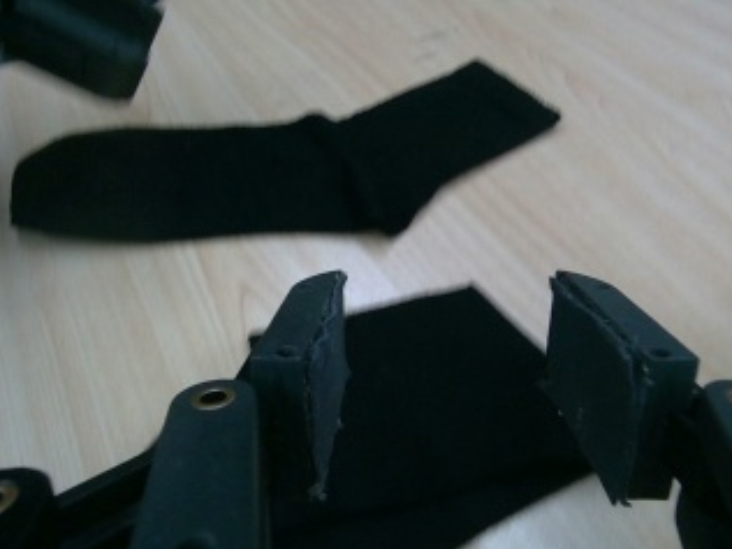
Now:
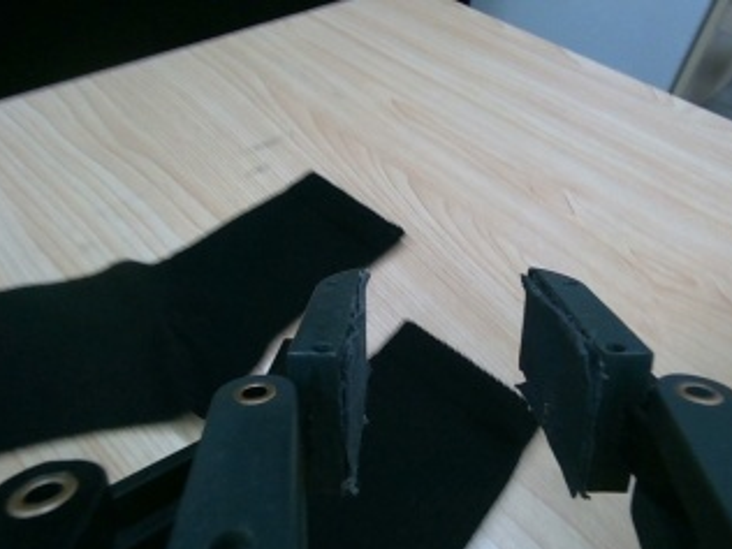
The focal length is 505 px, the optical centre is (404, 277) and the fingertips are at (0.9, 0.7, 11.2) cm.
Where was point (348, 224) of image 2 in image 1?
[507, 106]
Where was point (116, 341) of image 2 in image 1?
[310, 173]
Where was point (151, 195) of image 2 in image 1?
[333, 68]
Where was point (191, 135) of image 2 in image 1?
[366, 24]
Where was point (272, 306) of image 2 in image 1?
[441, 162]
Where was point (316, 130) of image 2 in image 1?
[479, 27]
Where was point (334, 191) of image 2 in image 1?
[495, 78]
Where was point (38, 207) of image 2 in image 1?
[242, 69]
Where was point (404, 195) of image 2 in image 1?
[561, 88]
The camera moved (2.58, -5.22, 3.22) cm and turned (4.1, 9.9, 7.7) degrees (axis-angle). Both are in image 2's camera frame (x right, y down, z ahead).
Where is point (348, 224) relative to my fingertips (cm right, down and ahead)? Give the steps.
Match in image 1: (507, 106)
Lens distortion: small
With the camera's turn undone = (507, 106) rotated by (-4.1, -9.9, -7.7) degrees = (397, 142)
Shift in y = 142 - 224 = -82 px
Pixels from centre = 142 - 277 = -135 px
Depth = (focal length · move down - pixels from centre · move ahead) / shift = (505 · (-5.22) - (-135) · 3.22) / (-82) = (-2636.1 - (-434.7)) / (-82) = -2201.4 / (-82) = 26.8 cm
Right of the camera = (x - centre x) · depth / focal length = (348 - 404) · 26.8 / 505 = -3.0 cm
Down from the camera = (y - centre y) · depth / focal length = (224 - 277) · 26.8 / 505 = -2.8 cm
From the fingertips = (right, down, depth) - fingertips = (-3.0, -2.8, 26.8) - (0.9, 0.7, 11.2) = (-3.9, -3.5, 15.6) cm
If I closed now, would that point be between the fingertips? no
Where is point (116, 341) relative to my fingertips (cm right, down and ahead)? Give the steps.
Match in image 1: (310, 173)
Lens distortion: small
With the camera's turn undone = (310, 173) rotated by (-4.1, -9.9, -7.7) degrees = (206, 226)
Shift in y = 226 - 341 = -115 px
Pixels from centre = 226 - 277 = -51 px
Depth = (focal length · move down - pixels from centre · move ahead) / shift = (505 · (-5.22) - (-51) · 3.22) / (-115) = (-2636.1 - (-164.22)) / (-115) = -2471.88 / (-115) = 21.5 cm
Right of the camera = (x - centre x) · depth / focal length = (116 - 404) · 21.5 / 505 = -12.3 cm
Down from the camera = (y - centre y) · depth / focal length = (341 - 277) · 21.5 / 505 = 2.7 cm
From the fingertips = (right, down, depth) - fingertips = (-12.3, 2.7, 21.5) - (0.9, 0.7, 11.2) = (-13.2, 2.0, 10.3) cm
If I closed now, would that point be between the fingertips? no
